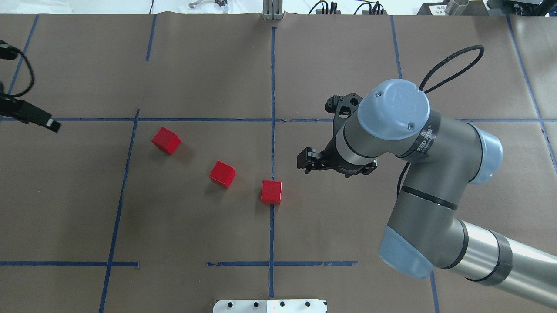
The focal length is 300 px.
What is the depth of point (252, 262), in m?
0.756
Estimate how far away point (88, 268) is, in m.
0.745
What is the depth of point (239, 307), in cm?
70.8
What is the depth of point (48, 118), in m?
0.606
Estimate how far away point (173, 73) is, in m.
0.949
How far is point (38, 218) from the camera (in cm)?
79.1
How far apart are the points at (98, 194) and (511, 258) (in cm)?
89.4
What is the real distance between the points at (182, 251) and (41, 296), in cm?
33.6
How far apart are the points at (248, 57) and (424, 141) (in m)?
0.722
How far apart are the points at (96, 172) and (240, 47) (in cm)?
56.8
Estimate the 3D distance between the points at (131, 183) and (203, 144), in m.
0.216
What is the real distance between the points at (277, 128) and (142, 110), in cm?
40.5
